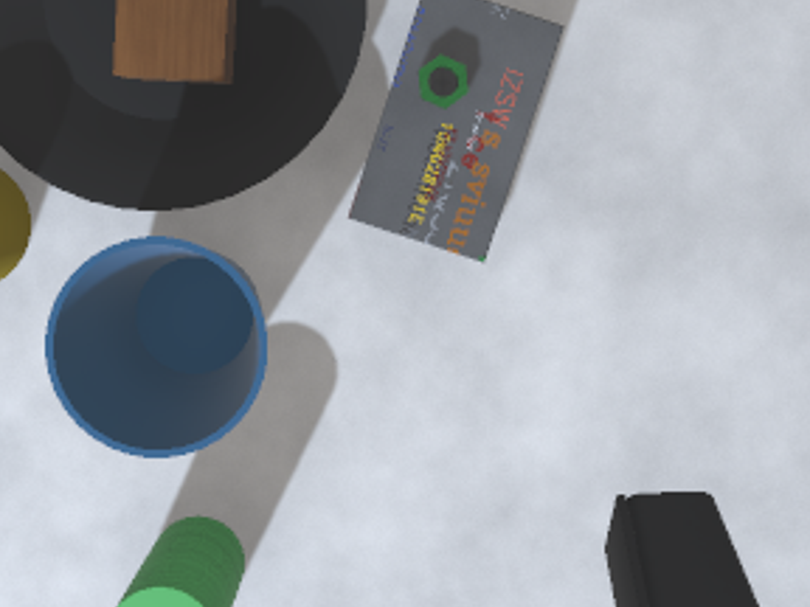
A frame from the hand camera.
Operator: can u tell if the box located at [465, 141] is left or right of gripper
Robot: That's right.
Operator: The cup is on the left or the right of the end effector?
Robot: Hmm, left.
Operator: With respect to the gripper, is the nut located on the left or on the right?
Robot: Right, as far as I can tell.
